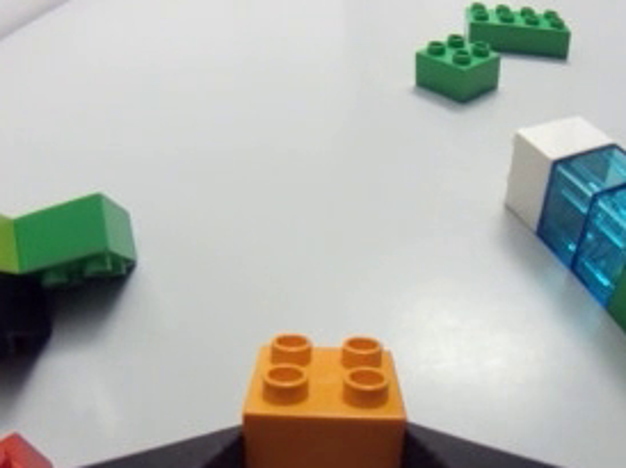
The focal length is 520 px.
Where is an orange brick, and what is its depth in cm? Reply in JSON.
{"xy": [325, 398], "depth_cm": 10.4}
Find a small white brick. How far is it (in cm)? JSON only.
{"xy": [558, 140], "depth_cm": 15.3}
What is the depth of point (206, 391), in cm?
14.0
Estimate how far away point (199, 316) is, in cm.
15.9
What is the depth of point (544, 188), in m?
0.154
